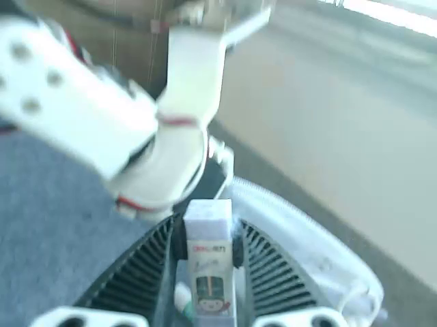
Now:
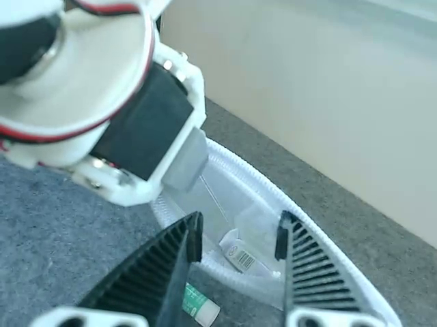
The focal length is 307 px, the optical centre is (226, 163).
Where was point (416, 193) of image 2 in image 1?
[421, 258]
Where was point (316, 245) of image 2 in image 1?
on the gripper
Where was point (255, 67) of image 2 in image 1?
[277, 134]
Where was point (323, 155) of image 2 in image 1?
[336, 216]
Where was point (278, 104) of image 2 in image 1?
[297, 167]
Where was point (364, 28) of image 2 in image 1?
[372, 113]
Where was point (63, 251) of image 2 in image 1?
hidden
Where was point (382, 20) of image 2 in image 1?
[387, 108]
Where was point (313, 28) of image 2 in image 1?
[329, 109]
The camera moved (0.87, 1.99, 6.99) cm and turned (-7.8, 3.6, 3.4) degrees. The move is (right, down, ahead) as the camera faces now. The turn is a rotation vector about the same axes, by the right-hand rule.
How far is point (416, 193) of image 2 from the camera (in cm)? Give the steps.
Match in image 1: (421, 258)
Lens distortion: small
With the camera's turn undone = (421, 258) rotated by (7.8, -3.6, -3.4) degrees = (394, 201)
Parallax in x = 394 − 416 = -22 px
Pixels from centre = 394 − 226 = 168 px
Depth = (focal length × move right − pixels from centre × move ahead) ÷ parallax = (307 × 0.87 − 168 × 6.99) ÷ (-22) = (267.09 − 1174.32) ÷ (-22) = -907.23 ÷ (-22) = 41.2 cm
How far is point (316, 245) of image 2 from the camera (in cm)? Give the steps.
Match in image 1: it moves with the camera, so can't triangulate
Depth ≈ 10.3 cm
